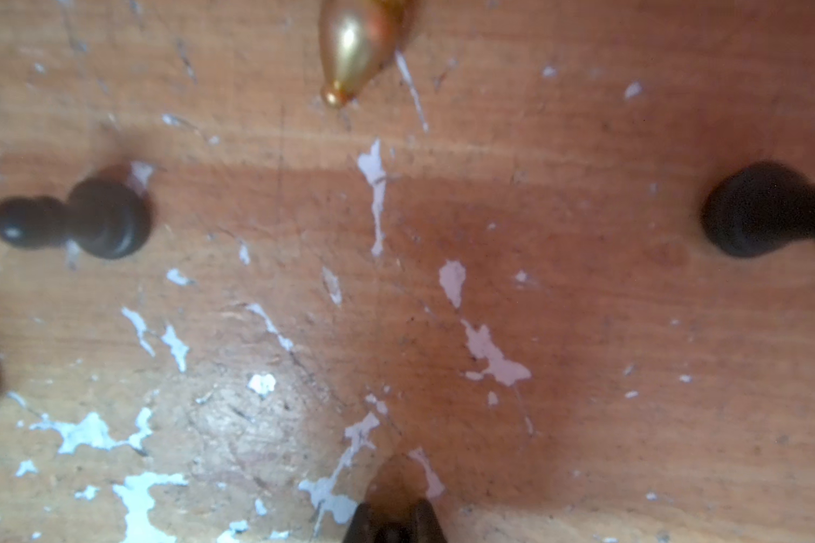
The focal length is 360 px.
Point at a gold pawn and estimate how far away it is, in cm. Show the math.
Position in the image: (360, 25)
Opposite edges: (320, 53), (394, 53)
Apparent size = 394 - 320 = 74 px
Actual size ~ 1.3 cm
Depth = focal length * actual size / apparent size = 360 * 1.3 / 74 = 6.3 cm
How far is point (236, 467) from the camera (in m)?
0.096
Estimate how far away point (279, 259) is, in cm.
8.2
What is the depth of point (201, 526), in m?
0.100
